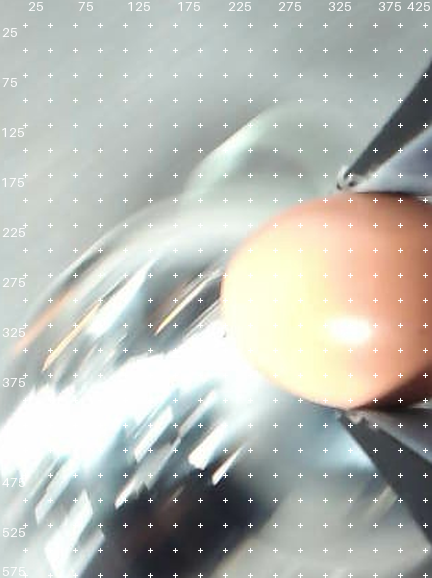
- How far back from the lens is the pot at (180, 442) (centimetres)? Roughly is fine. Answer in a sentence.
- The pot at (180, 442) appears at a camera distance of 34 centimeters.
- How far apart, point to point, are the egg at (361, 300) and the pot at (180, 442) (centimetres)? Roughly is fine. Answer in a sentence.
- As the crow flies, the egg at (361, 300) to the pot at (180, 442) is 25 centimeters.
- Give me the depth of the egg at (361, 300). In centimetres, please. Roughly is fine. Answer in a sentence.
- The distance between the lens and the egg at (361, 300) is 10 centimeters.
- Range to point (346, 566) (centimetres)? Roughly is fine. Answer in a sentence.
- Point (346, 566) has a depth from the camera of 31 centimeters.
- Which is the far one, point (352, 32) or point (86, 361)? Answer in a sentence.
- Given point (352, 32) and point (86, 361), the farther one from the lens is point (352, 32).
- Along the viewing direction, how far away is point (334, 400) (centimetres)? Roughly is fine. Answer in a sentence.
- The camera sees point (334, 400) at a depth of 12 centimeters.
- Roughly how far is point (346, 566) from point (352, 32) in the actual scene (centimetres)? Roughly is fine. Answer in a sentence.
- As the crow flies, point (346, 566) to point (352, 32) is 29 centimeters.
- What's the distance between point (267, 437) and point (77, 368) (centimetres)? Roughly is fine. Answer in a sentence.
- In the real scene, point (267, 437) and point (77, 368) are separated by 12 centimeters, point to point.
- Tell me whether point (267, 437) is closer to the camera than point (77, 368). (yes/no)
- no
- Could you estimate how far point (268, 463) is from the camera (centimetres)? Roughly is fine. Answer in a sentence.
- The z-distance from the camera to point (268, 463) is 35 centimeters.
